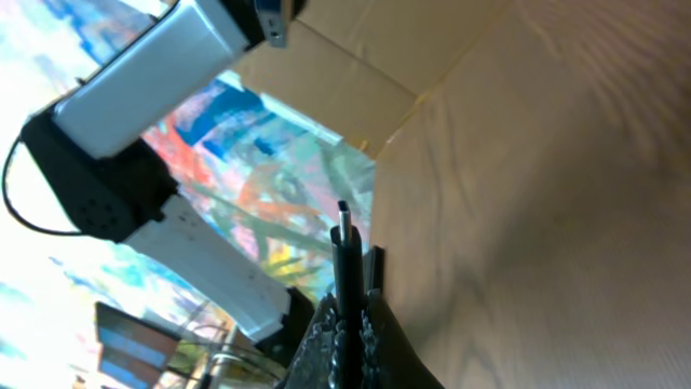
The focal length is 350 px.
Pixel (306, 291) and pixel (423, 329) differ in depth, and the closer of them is pixel (423, 329).
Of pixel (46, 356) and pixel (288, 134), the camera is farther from pixel (46, 356).
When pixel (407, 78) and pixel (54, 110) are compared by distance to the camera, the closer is pixel (54, 110).
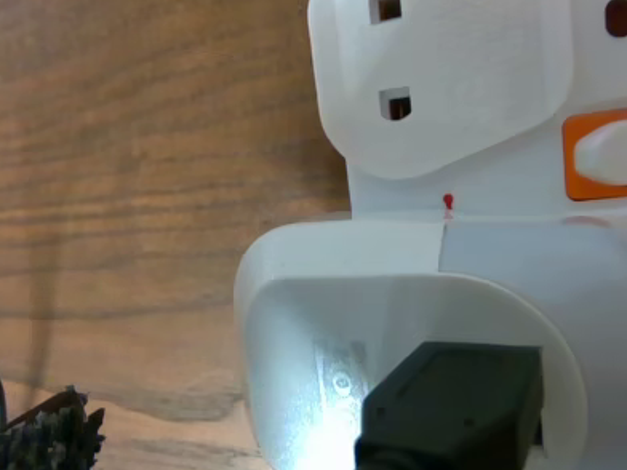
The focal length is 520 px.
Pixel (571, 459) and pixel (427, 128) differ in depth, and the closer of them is pixel (571, 459).
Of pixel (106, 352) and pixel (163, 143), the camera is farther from pixel (106, 352).
